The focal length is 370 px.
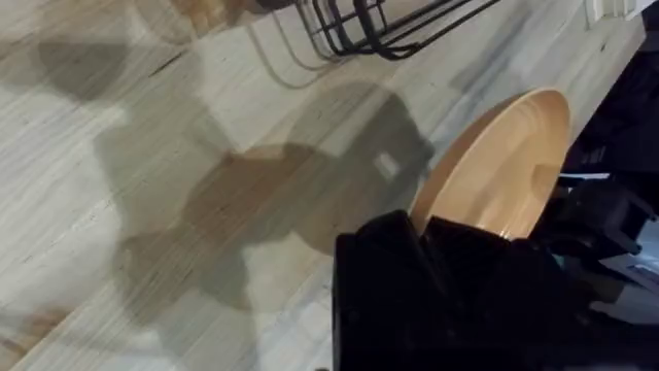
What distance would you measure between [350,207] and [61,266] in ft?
0.828

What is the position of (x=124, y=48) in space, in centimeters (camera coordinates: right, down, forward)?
(-14.6, -10.1, 27.1)

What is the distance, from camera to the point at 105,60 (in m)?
0.265

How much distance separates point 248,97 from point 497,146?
0.204 m

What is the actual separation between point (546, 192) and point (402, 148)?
0.187 metres

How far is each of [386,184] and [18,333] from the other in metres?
0.338

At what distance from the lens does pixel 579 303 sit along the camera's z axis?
0.418 feet

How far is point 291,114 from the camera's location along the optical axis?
0.346m

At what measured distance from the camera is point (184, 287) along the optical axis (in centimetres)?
31.4

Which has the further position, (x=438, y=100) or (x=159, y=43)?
(x=438, y=100)

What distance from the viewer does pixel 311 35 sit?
346 millimetres

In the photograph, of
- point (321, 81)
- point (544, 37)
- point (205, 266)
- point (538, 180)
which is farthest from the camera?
point (544, 37)

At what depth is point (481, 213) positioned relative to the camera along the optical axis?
23.7 cm

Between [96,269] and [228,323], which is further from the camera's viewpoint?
[228,323]

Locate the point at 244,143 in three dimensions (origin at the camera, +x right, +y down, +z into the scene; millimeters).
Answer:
(-71, -40, 326)

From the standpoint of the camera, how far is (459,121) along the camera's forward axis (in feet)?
1.535

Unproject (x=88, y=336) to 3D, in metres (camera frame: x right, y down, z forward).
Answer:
(-0.179, 0.110, 0.281)

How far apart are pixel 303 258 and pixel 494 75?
347mm

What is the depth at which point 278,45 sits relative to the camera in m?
0.331

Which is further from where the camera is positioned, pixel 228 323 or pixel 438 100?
pixel 438 100

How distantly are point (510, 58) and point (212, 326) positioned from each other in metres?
0.488

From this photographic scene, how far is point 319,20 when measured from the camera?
345 millimetres

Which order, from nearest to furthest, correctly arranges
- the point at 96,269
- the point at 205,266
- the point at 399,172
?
the point at 96,269 < the point at 205,266 < the point at 399,172
